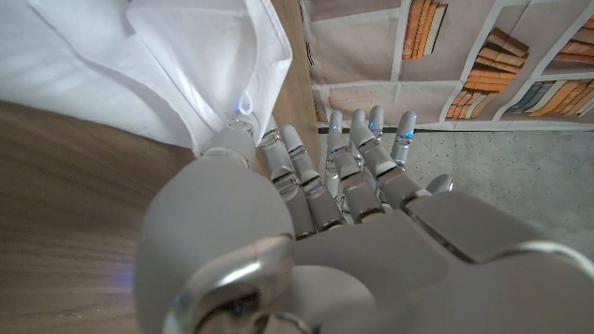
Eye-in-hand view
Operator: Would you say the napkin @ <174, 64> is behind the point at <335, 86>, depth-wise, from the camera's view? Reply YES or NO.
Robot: NO
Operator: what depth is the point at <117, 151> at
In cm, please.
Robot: 13.8
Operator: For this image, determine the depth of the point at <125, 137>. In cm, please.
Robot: 13.9
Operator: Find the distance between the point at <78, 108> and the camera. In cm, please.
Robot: 11.1
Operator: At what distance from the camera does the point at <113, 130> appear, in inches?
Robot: 5.2
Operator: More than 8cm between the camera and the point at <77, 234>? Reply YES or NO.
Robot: YES
